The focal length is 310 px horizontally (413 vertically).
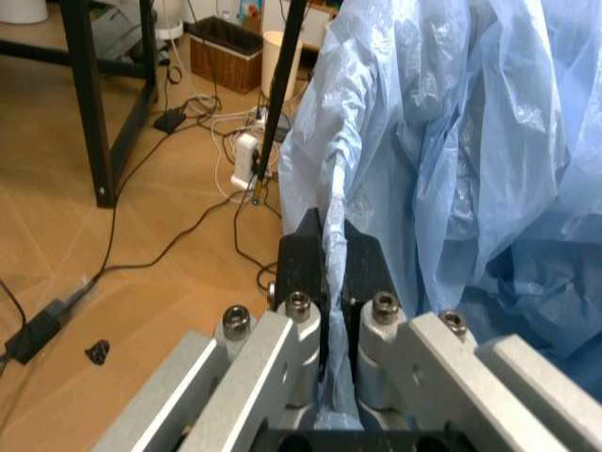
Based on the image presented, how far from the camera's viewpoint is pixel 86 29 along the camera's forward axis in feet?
2.663

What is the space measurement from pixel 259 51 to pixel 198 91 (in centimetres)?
42.2

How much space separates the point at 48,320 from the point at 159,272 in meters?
0.283

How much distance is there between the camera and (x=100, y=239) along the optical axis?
38.61 inches

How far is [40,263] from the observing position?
886 mm

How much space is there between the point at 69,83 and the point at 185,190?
35.37 inches

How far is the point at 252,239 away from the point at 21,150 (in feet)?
3.092

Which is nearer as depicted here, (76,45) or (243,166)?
(76,45)

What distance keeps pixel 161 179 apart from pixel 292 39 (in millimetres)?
688

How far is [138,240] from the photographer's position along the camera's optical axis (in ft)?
3.329

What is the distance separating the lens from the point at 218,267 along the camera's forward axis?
1.018 m

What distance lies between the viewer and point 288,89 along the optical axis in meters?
1.924

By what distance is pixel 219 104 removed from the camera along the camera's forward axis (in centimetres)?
173.8

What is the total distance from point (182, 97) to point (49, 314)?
1181mm

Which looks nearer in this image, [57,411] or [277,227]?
[57,411]

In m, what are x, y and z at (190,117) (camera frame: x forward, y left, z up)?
(1.585, 0.567, 0.434)

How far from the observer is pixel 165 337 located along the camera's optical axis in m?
0.829

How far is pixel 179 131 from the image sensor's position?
147.8cm

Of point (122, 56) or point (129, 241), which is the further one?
point (122, 56)

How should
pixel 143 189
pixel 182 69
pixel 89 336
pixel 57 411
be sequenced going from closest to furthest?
pixel 57 411, pixel 89 336, pixel 143 189, pixel 182 69

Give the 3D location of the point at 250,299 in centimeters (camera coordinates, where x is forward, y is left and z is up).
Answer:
(95.9, 15.2, -17.0)

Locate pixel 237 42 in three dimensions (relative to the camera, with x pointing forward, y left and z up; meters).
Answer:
(2.002, 0.406, 0.917)

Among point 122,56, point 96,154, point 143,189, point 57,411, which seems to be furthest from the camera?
point 122,56
